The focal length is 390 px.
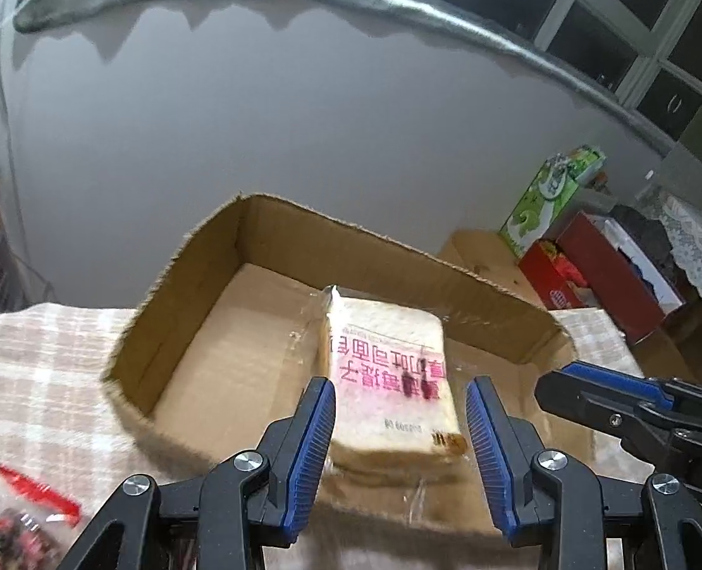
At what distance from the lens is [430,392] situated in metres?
0.219

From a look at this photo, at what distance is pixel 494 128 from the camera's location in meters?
0.687

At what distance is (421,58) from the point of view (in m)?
0.547

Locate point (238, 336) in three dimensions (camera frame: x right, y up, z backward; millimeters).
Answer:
(-75, -33, -248)

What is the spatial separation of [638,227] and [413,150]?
28.40 inches

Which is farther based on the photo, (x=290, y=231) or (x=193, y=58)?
(x=193, y=58)

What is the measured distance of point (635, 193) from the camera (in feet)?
3.167

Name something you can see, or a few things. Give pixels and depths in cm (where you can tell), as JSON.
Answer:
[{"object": "cardboard box", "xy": [259, 259], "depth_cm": 28.9}, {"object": "counter", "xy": [0, 372]}]

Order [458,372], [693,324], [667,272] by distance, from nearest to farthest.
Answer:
1. [458,372]
2. [667,272]
3. [693,324]

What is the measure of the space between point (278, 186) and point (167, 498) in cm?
64.4

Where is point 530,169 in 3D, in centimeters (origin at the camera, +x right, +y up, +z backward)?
(40.5, 26.8, -79.5)

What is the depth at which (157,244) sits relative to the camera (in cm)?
67.8

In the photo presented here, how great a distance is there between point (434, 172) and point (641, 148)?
655mm

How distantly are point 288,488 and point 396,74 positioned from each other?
623 millimetres

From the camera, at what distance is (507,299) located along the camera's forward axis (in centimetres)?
26.8

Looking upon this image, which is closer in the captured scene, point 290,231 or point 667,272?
point 290,231

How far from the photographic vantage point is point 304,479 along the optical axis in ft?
0.269

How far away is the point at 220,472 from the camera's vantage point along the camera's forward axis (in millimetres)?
76
